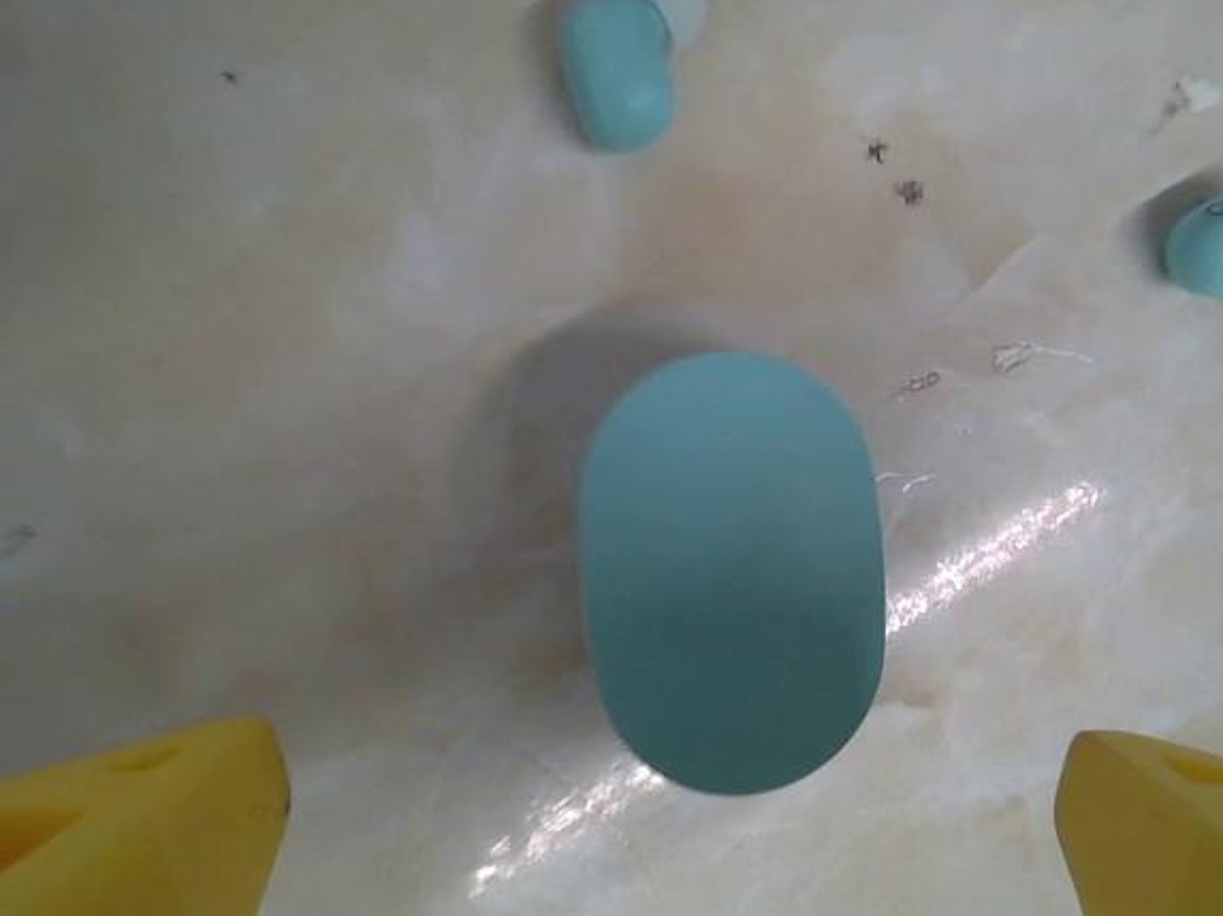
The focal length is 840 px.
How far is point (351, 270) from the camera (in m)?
0.122
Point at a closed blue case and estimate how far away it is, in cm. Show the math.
Position in the image: (731, 573)
Opposite edges: (732, 353), (732, 795)
Size in the image = 795 − 353 = 442 px
Physical size ≈ 5.8 cm
Distance = focal length × physical size / size in the image = 840 × 5.8 / 442 = 11.0 cm
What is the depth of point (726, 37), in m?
0.128
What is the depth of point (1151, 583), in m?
0.146
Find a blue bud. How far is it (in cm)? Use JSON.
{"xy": [617, 67], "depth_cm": 11.3}
